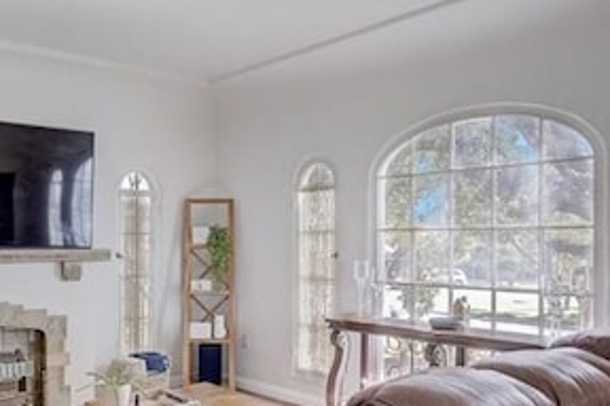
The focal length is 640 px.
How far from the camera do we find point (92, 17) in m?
4.22

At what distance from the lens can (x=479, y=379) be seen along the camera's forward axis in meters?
1.43

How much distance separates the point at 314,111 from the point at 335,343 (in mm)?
2014

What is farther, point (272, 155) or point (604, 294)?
point (272, 155)

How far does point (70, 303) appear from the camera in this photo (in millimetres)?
4846

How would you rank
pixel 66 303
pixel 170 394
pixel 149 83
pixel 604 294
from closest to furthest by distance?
pixel 170 394 < pixel 604 294 < pixel 66 303 < pixel 149 83

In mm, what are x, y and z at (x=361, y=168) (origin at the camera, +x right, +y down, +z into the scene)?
(404, -263, 5215)

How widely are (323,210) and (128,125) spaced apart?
1.88 metres

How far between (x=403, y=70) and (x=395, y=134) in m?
0.47

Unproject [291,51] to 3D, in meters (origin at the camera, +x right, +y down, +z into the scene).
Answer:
(-0.14, -1.17, 5.11)

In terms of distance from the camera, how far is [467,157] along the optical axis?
4730 mm

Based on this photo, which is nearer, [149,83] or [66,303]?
[66,303]

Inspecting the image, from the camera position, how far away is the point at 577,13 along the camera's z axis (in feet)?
13.7

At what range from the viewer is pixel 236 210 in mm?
6074

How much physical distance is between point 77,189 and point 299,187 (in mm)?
1898

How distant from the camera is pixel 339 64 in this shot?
5.27 m

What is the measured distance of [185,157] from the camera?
6.01 metres

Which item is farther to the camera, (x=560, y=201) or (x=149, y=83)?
(x=149, y=83)

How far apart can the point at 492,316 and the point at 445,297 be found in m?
0.36

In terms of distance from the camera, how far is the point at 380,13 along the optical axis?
14.2 feet

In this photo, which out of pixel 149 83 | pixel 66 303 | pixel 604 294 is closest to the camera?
pixel 604 294

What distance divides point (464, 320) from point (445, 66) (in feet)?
5.90

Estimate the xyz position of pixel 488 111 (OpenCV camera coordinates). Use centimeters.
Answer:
(118, -60, 460)
